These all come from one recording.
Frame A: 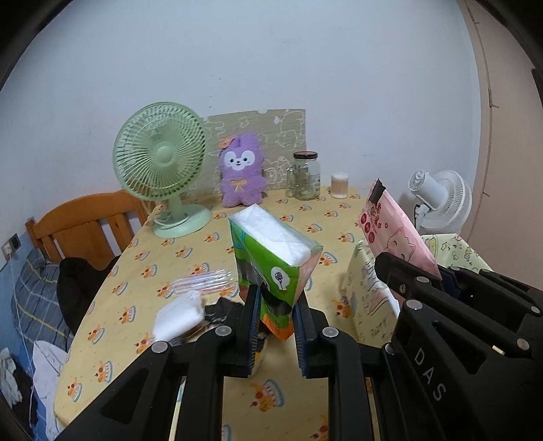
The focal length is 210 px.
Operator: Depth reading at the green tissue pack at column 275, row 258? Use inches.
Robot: 3.6
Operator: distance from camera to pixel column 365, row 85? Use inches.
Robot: 21.5
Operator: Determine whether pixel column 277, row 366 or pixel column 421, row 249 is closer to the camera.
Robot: pixel column 421, row 249
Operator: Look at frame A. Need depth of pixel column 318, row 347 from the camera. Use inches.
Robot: 2.9
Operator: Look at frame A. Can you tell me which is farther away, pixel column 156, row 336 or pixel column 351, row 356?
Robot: pixel column 156, row 336
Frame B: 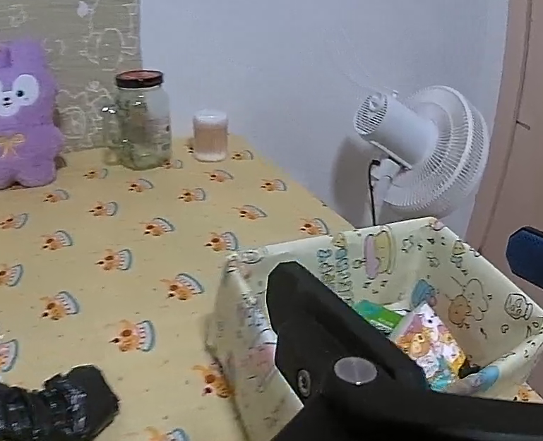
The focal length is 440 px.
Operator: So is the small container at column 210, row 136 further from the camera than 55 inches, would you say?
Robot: No
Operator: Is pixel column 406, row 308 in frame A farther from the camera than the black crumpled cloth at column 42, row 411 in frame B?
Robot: No
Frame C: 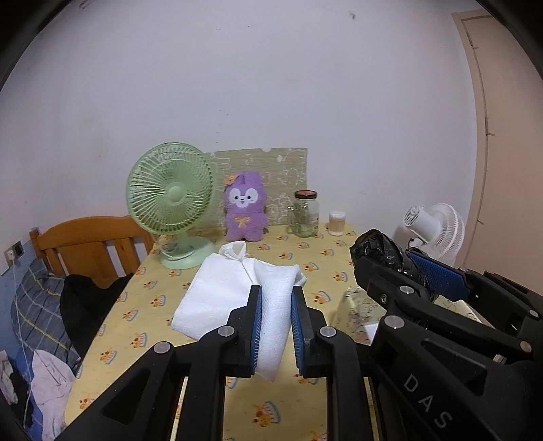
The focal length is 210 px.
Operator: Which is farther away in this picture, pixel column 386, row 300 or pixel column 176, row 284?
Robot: pixel column 176, row 284
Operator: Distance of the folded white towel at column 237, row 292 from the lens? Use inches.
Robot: 4.9
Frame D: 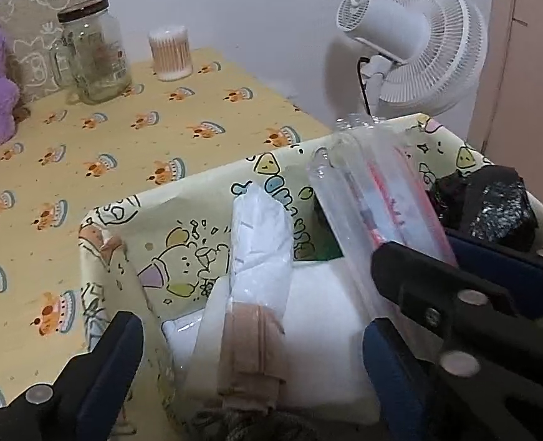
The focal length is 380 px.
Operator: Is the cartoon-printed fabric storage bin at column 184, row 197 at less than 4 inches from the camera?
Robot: No
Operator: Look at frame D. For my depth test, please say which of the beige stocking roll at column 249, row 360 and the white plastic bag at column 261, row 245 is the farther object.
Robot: white plastic bag
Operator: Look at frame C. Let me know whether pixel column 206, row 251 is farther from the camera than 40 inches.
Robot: No
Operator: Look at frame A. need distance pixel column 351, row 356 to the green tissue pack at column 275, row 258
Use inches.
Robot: 2.0
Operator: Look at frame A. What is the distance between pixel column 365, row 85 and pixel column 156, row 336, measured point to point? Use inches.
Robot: 34.5
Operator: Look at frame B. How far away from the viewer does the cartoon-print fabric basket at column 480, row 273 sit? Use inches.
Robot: 12.2
